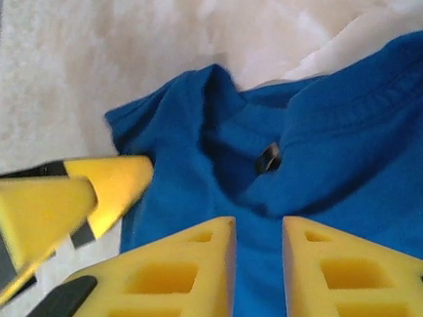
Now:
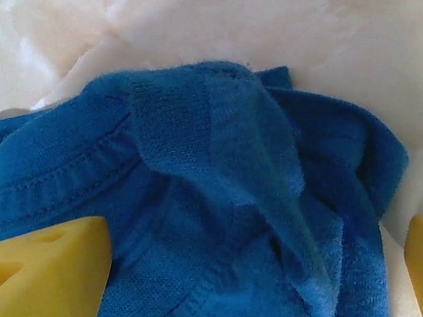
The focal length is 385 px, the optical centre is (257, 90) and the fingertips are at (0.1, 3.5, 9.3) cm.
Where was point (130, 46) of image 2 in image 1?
[396, 12]
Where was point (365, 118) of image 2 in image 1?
out of view
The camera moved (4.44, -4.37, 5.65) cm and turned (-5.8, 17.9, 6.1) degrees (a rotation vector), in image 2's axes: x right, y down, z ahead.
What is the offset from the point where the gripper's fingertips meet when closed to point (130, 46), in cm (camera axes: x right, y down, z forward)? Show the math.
Match in image 1: (396, 12)
Lens distortion: small
Without the rotation = (396, 12) rotated by (5.8, -17.9, -6.1) degrees = (261, -32)
Shift in x = 261 − 130 = 131 px
Pixels from centre = 261 − 257 = 4 px
Depth = (focal length × move right − pixels from centre × move ahead) / shift = (385 × 4.44 − 4 × 5.65) / 131 = (1709.4 − 22.6) / 131 = 1686.8 / 131 = 12.9 cm
Right of the camera = (x − centre x) × depth / focal length = (130 − 257) × 12.9 / 385 = -4.3 cm
Down from the camera = (y − centre y) × depth / focal length = (46 − 90) × 12.9 / 385 = -1.5 cm
From the fingertips = (right, down, depth) − fingertips = (-4.3, -1.5, 12.9) − (0.1, 3.5, 9.3) = (-4.4, -5.0, 3.6) cm
Between the fingers? no
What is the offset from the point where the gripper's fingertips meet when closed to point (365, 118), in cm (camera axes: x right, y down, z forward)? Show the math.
Match in image 1: out of view, so can't triangulate
Depth by eye ≈ 9.3 cm
Right of the camera = (x − centre x) × depth / focal length = (365 − 257) × 9.3 / 385 = 2.6 cm
Down from the camera = (y − centre y) × depth / focal length = (118 − 90) × 9.3 / 385 = 0.7 cm
From the fingertips = (right, down, depth) − fingertips = (2.6, 0.7, 9.3) − (0.1, 3.5, 9.3) = (2.5, -2.8, 0.0) cm
Between the fingers? no
